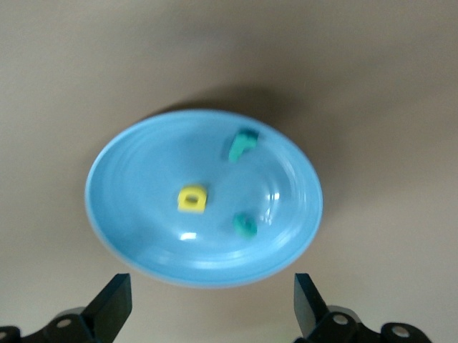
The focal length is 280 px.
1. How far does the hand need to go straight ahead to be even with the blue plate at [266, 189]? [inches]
Roughly 3.2 in ahead of the tips.
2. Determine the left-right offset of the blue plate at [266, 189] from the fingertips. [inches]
1.6 in right to line up with the blue plate at [266, 189].
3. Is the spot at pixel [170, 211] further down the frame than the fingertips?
No.
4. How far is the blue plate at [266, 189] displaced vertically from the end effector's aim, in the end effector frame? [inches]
I'd say 1.7 in up.
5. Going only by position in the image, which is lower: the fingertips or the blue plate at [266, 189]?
In the image, the fingertips appear lower than the blue plate at [266, 189].
